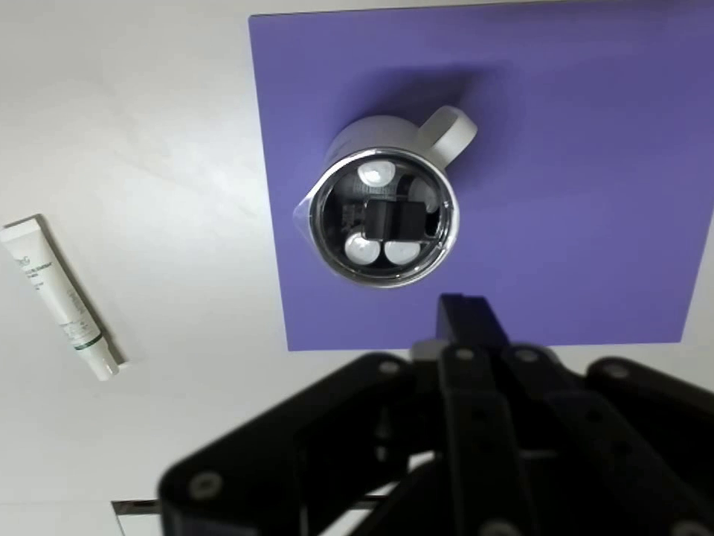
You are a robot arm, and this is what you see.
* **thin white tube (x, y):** column 58, row 294
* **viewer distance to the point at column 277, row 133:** 40 centimetres
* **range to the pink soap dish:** pink soap dish not visible
